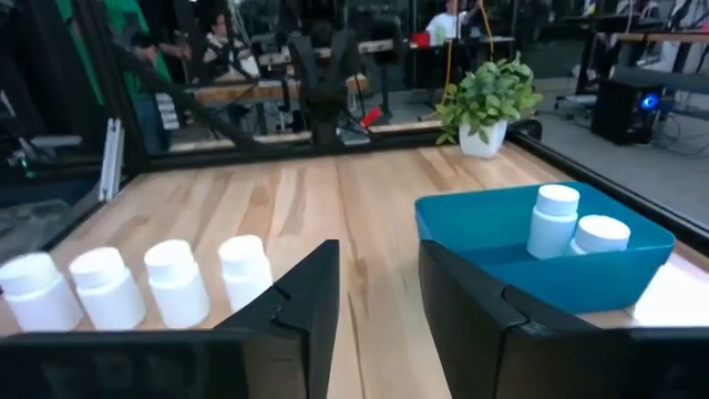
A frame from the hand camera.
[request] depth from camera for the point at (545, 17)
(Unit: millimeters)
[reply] 4142 mm.
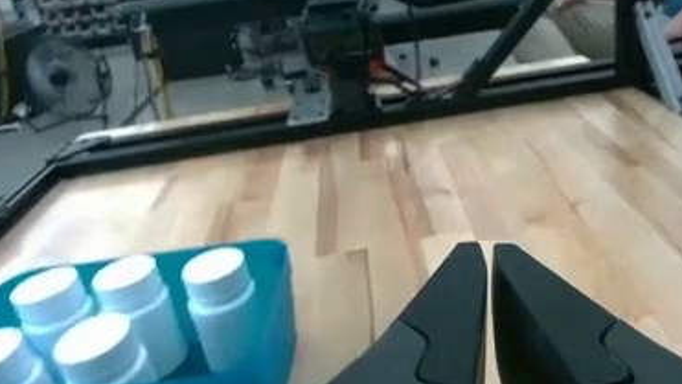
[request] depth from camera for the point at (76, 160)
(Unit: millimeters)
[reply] 782 mm.
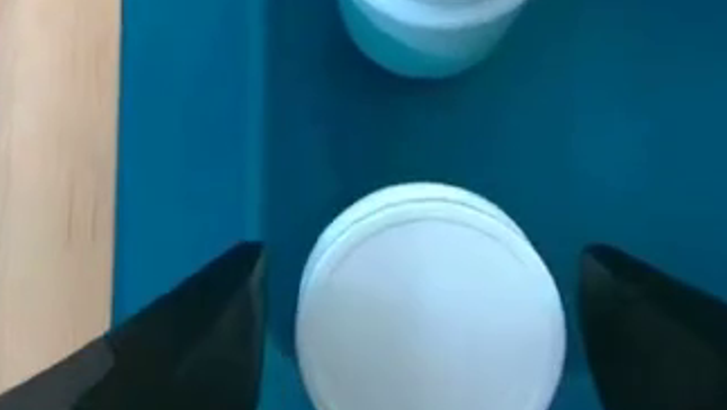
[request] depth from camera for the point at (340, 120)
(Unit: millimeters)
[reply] 169 mm.
